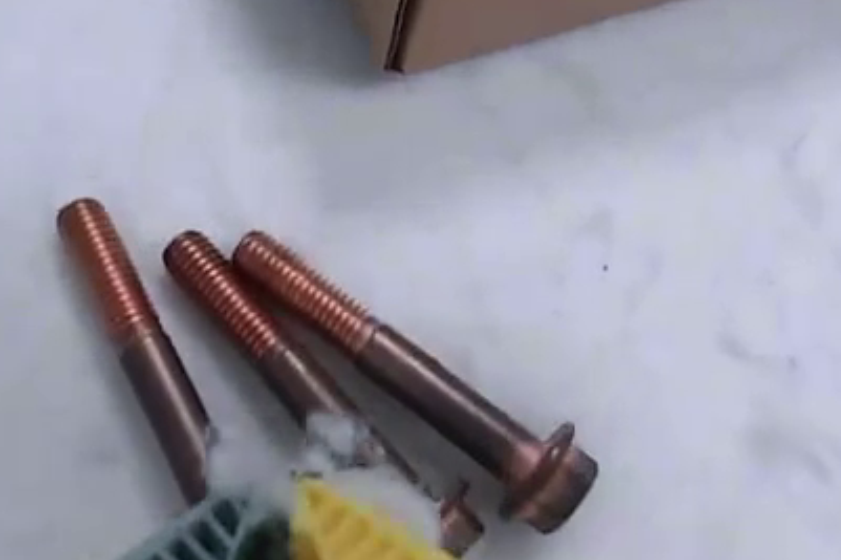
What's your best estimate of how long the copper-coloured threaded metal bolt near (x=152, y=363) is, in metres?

0.056

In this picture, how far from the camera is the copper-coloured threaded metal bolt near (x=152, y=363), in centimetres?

16.4

